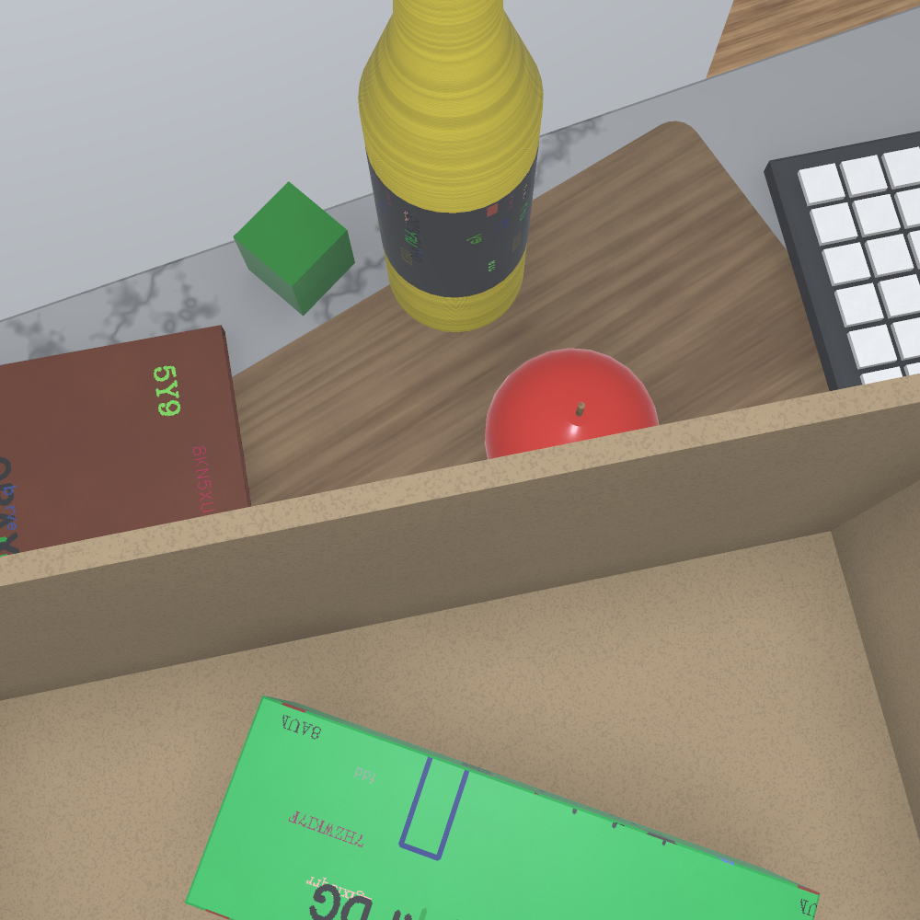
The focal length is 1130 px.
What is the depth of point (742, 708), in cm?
45.0
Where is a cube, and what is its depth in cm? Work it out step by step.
Position in the image: (295, 247)
Edge pixels: (258, 211), (333, 284)
Size in the image = √((333 - 258)² + (284 - 211)²) = 105 px
True size ≈ 4.4 cm
Depth = focal length × true size / size in the image = 1130 × 4.4 / 105 = 47.4 cm
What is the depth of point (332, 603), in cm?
37.8
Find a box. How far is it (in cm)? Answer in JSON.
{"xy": [443, 842], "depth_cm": 36.9}
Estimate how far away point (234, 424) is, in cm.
47.4
